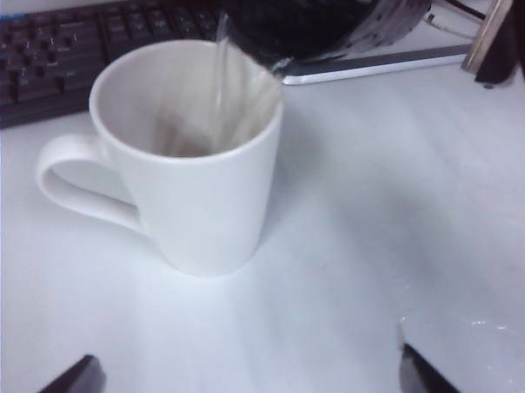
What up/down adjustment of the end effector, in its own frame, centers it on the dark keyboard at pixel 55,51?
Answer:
up: 3.0 cm
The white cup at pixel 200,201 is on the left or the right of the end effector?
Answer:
left
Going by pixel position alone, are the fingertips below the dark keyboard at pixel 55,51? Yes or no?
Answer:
yes
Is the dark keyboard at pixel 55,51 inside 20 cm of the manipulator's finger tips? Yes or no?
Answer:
no
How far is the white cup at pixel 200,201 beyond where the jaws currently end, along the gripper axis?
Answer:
9.3 cm
